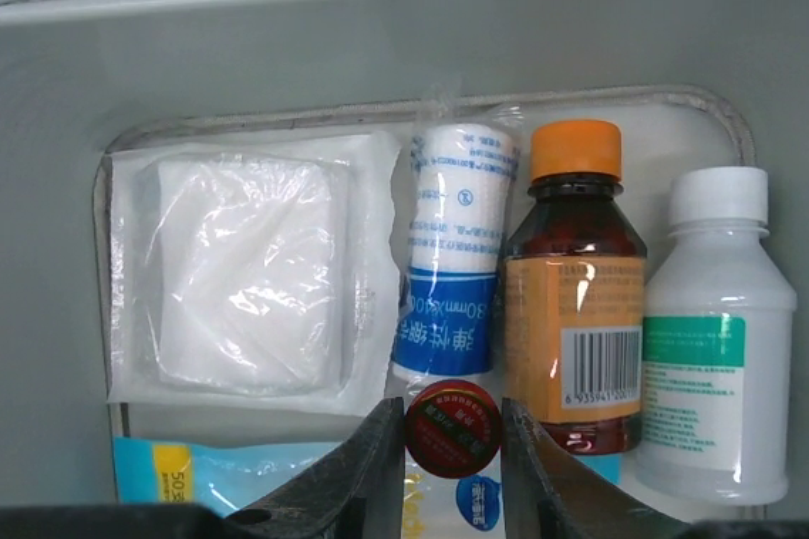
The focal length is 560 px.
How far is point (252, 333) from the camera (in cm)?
18.9
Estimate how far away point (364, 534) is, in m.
0.071
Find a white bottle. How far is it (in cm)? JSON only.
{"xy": [721, 305], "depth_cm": 16.1}
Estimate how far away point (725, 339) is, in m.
0.160
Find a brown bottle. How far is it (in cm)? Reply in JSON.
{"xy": [576, 251], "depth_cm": 16.3}
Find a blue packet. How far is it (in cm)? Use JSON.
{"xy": [225, 479], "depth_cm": 19.0}
